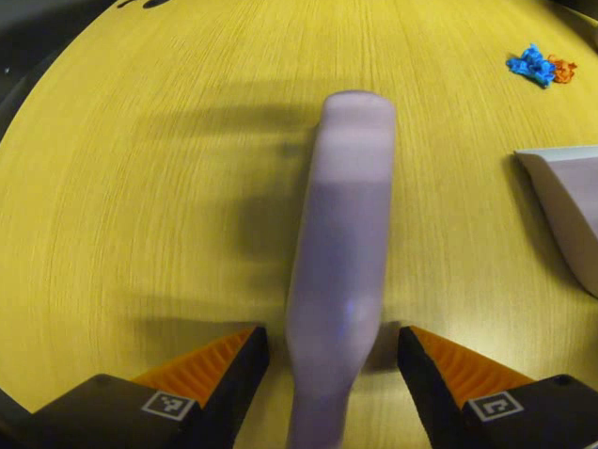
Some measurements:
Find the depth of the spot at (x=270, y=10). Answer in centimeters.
25.1 centimeters

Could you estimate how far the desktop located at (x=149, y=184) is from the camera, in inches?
7.6 inches

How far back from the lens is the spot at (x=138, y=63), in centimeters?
24.2 centimeters

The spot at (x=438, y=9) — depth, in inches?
9.3 inches

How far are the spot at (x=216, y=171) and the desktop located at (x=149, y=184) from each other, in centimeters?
5.2 centimeters

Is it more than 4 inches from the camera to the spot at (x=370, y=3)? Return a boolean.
true

